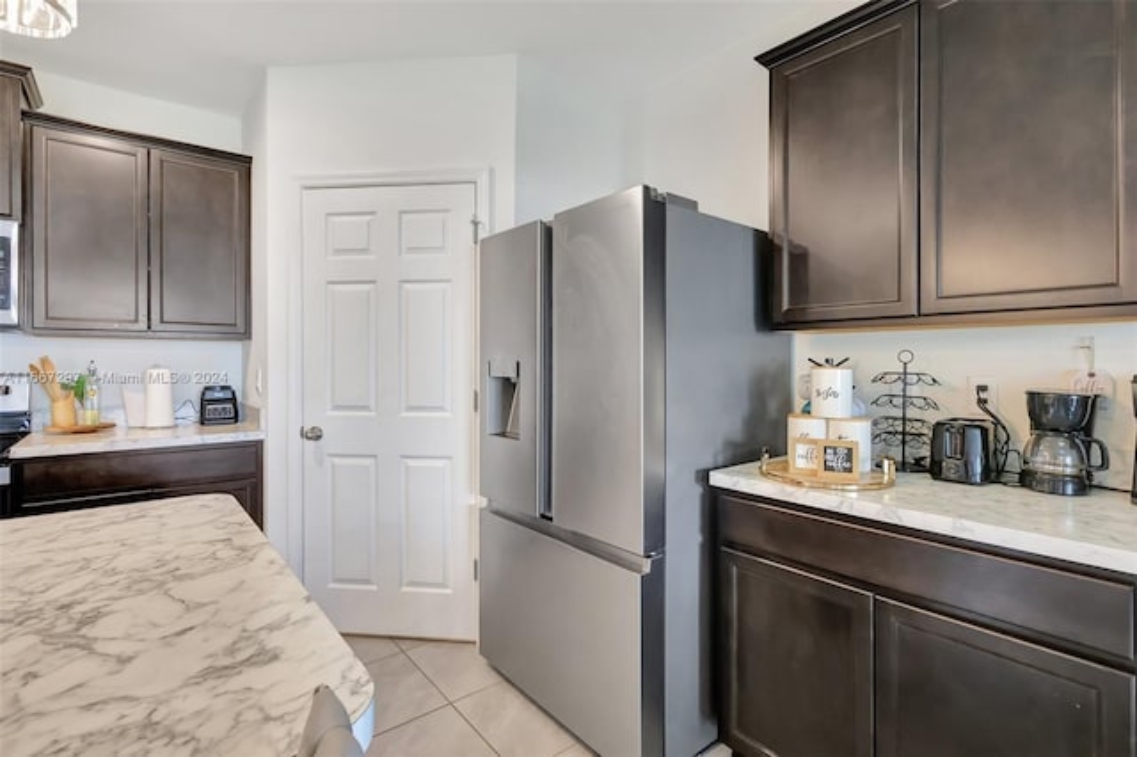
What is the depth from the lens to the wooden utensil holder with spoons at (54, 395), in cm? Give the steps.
Opposite edges: (42, 355), (70, 429)
Physical span across the line of sight ≈ 37.8 cm
Span in pixels = √((70 − 42)² + (429 − 355)²) = 79 px
Focal length ≈ 570 px
Depth = focal length × physical span ÷ span in pixels = 570 × 37.8 ÷ 79 = 272.7 cm
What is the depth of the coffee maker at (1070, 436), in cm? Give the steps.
Opposite edges: (1064, 391), (1064, 495)
Physical span across the line of sight ≈ 28.1 cm
Span in pixels = 495 − 391 = 104 px
Depth = focal length × physical span ÷ span in pixels = 570 × 28.1 ÷ 104 = 154.0 cm
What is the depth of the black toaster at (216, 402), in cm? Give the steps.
Opposite edges: (218, 384), (218, 425)
Physical span across the line of sight ≈ 21.3 cm
Span in pixels = 425 − 384 = 41 px
Depth = focal length × physical span ÷ span in pixels = 570 × 21.3 ÷ 41 = 296.1 cm
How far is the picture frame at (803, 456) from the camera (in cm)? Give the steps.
Opposite edges: (805, 438), (806, 474)
Physical span across the line of sight ≈ 11.2 cm
Span in pixels = √((806 − 805)² + (474 − 438)²) = 36 px
Depth = focal length × physical span ÷ span in pixels = 570 × 11.2 ÷ 36 = 177.3 cm
